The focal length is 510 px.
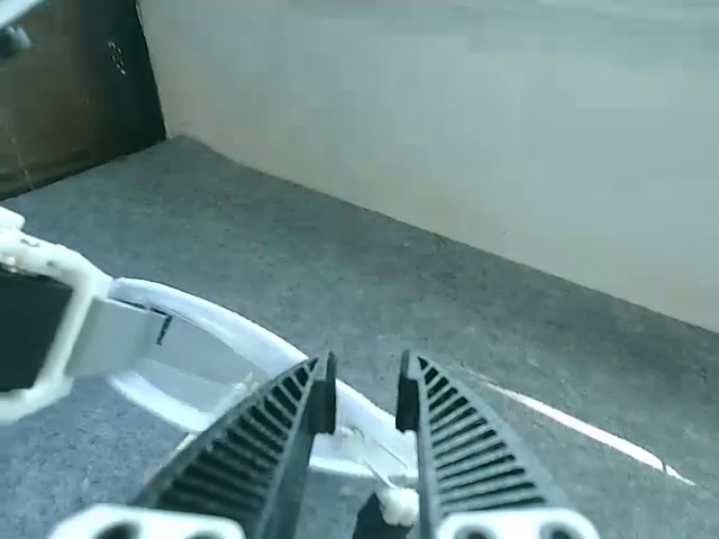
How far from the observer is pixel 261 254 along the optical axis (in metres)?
0.507

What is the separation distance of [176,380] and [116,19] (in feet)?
1.965

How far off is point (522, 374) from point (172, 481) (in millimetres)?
345

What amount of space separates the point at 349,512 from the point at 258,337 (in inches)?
6.79

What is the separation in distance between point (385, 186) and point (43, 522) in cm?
40.5

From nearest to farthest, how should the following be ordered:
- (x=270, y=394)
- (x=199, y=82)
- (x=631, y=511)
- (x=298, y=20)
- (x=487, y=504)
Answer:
(x=487, y=504) < (x=270, y=394) < (x=631, y=511) < (x=298, y=20) < (x=199, y=82)

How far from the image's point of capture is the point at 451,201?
511 millimetres

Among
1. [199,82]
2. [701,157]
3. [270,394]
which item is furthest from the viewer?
[199,82]

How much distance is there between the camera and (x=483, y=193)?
487 mm

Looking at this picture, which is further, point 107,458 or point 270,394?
point 107,458

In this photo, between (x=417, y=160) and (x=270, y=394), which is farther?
(x=417, y=160)

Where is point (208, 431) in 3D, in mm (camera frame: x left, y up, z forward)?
(31, -30, 95)

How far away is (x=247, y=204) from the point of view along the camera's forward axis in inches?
22.85

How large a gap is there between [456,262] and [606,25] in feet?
0.766

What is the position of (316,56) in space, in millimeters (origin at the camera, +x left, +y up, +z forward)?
(58, 216, 513)

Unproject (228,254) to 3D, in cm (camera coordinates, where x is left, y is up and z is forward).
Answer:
(14.5, 1.6, 50.7)

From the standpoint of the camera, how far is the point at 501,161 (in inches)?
18.03

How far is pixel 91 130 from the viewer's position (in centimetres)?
66.4

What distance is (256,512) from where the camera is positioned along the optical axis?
0.261 feet

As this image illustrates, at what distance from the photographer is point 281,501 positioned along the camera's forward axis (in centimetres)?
8.7

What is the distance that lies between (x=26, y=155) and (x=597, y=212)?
64.8 centimetres

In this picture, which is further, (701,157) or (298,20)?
(298,20)

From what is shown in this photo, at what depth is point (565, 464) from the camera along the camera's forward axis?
0.331 meters
